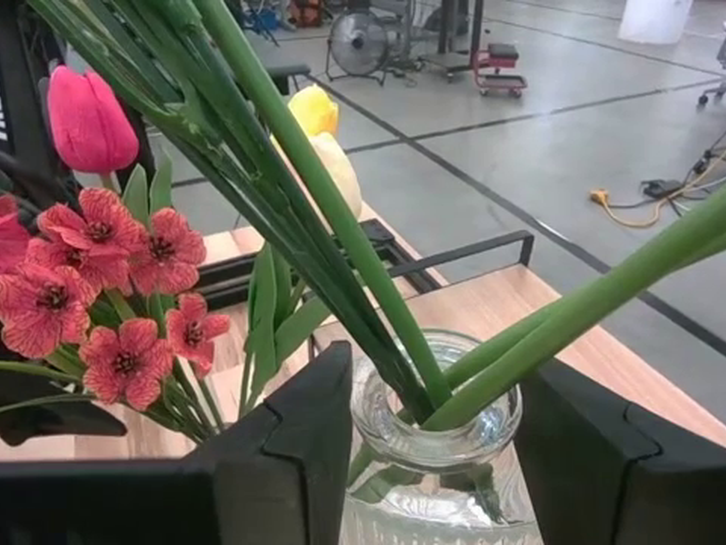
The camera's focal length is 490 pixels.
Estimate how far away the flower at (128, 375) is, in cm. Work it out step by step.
True size ≈ 3.2 cm
Endpoints: (121, 326), (133, 405)
Size in the image = √((133 − 121)² + (405 − 326)²) = 80 px
Distance = focal length × true size / size in the image = 490 × 3.2 / 80 = 19.6 cm
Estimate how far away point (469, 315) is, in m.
0.376
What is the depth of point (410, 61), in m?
4.530
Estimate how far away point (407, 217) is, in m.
2.531
